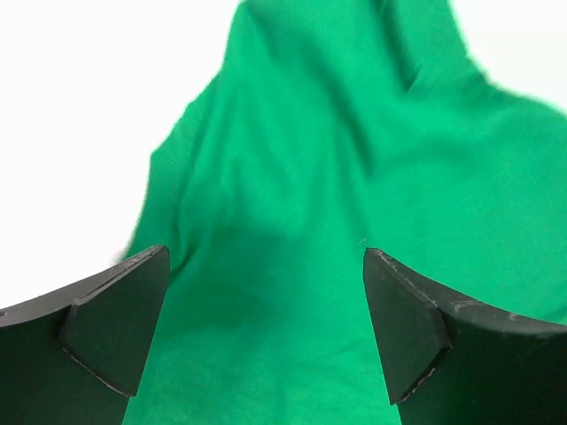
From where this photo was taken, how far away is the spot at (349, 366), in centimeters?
About 27.5 cm from the camera.
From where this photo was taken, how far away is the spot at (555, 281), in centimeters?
About 30.9 cm from the camera.
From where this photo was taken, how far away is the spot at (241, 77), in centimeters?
About 22.0 cm from the camera.
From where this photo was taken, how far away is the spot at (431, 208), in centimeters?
About 26.9 cm from the camera.
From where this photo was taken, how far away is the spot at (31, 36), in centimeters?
About 19.1 cm from the camera.
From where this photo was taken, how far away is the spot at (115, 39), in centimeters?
About 20.0 cm from the camera.
